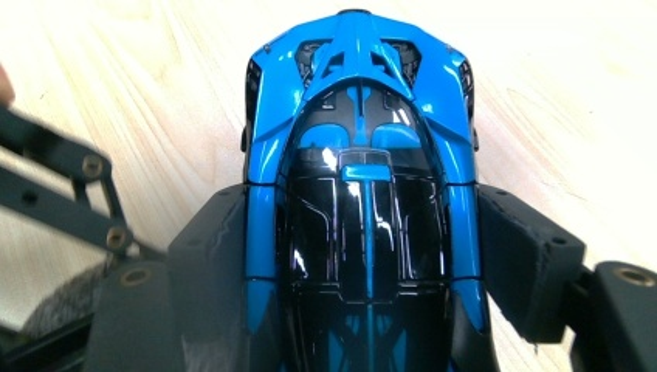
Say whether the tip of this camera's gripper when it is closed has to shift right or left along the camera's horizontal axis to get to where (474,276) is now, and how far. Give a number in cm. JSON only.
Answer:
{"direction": "right", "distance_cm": 2.6}

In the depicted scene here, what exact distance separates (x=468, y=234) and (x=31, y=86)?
10.52 inches

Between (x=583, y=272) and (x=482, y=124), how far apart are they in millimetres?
154

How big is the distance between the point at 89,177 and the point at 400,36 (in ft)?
0.319

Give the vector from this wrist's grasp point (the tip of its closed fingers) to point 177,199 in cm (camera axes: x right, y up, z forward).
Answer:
(-9.2, -0.1, 7.3)

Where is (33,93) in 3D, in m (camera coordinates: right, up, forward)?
(-0.184, 0.057, 0.209)

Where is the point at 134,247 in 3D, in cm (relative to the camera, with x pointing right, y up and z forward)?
(-6.4, -2.0, 11.0)

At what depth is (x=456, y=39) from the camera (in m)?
0.222

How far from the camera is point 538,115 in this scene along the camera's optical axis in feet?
0.666

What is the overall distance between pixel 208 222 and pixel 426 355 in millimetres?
58

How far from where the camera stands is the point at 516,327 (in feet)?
0.234

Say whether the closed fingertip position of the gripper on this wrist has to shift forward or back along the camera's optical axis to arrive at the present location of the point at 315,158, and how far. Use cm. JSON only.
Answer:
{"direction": "back", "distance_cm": 3.1}

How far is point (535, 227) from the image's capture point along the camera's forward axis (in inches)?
2.68

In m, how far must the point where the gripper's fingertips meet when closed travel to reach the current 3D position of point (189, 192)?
0.114

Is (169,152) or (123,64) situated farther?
(123,64)

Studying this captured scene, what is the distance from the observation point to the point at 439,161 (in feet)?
0.267

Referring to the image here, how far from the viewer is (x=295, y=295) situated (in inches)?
3.07

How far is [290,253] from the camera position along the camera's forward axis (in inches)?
3.11

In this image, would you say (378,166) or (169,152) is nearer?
(378,166)

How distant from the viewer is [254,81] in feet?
0.282

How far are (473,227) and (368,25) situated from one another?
0.199 ft

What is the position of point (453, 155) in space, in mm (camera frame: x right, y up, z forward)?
(30, 7, 81)

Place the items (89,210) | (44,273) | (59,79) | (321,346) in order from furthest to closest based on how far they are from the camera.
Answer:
(59,79), (44,273), (89,210), (321,346)

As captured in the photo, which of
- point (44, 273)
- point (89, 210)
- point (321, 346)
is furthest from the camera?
point (44, 273)

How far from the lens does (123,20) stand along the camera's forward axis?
228 millimetres

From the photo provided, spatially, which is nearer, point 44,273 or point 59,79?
point 44,273

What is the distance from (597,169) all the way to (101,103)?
298 millimetres
